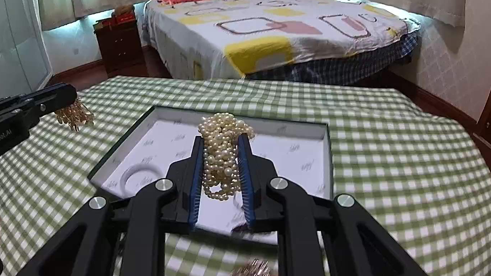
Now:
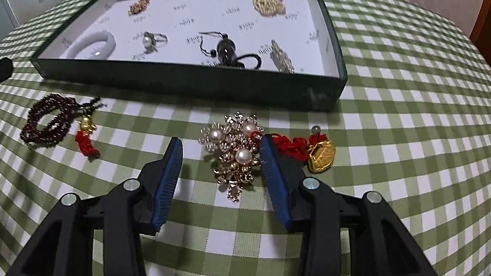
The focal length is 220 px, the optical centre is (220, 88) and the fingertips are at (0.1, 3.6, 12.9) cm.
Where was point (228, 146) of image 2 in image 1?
out of view
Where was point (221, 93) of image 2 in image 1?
[245, 241]
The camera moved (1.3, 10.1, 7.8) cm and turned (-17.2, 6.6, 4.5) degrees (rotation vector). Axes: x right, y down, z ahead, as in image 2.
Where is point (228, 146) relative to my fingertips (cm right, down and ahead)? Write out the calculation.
Same point in image 1: out of view, so can't triangulate
Depth by eye ≈ 12.6 cm
Right of the camera = (x - centre x) · depth / focal length = (228 - 220) · 12.6 / 220 = 0.5 cm
Down from the camera = (y - centre y) · depth / focal length = (146 - 88) · 12.6 / 220 = 3.3 cm
From the fingertips = (right, down, depth) - fingertips = (0.5, 3.3, 12.6) - (0.1, 3.6, 12.9) = (0.4, -0.3, -0.3) cm
Would the fingertips close on that exact spot? yes
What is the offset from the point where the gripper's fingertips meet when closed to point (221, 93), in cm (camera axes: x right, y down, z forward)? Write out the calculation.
Same point in image 1: (245, 241)
Lens distortion: too large to triangulate
Depth by eye ≈ 16.0 cm
Right of the camera = (x - centre x) · depth / focal length = (221 - 220) · 16.0 / 220 = 0.1 cm
Down from the camera = (y - centre y) · depth / focal length = (93 - 88) · 16.0 / 220 = 0.4 cm
From the fingertips = (right, down, depth) - fingertips = (0.1, 0.4, 16.0) - (0.1, 3.6, 12.9) = (0.0, -3.2, 3.1) cm
Would the fingertips close on that exact spot? no
